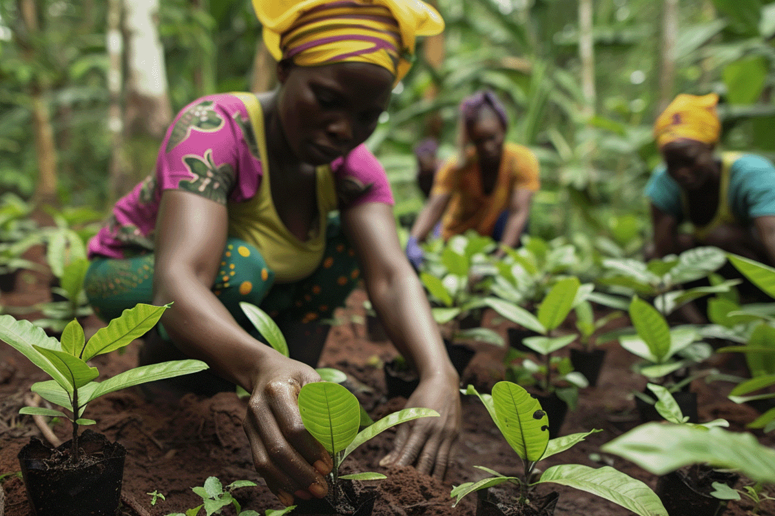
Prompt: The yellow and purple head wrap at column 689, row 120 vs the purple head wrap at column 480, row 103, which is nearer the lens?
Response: The yellow and purple head wrap

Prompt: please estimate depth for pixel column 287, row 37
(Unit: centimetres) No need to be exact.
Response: Approx. 152 centimetres

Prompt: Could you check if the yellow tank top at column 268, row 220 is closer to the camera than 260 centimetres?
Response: Yes

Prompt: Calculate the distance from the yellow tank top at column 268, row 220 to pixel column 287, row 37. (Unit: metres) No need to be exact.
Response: Approx. 0.38 metres

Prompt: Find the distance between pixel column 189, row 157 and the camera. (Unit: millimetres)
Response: Approx. 1434 millimetres

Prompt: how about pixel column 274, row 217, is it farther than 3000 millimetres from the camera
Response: No

